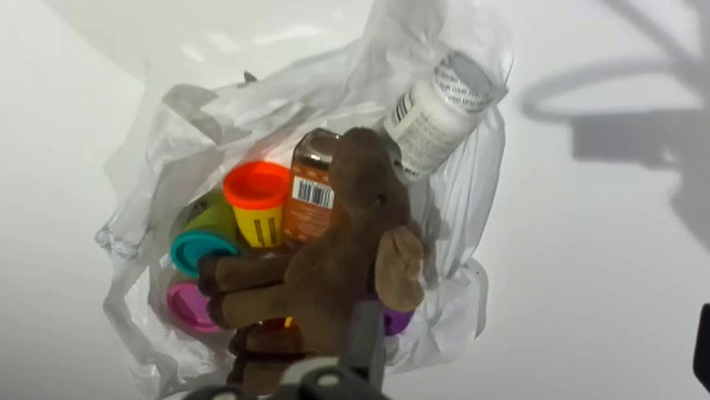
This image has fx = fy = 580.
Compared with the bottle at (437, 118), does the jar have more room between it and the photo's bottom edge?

no

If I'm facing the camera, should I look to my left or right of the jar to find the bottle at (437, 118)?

left

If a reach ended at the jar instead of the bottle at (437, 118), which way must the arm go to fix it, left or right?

right

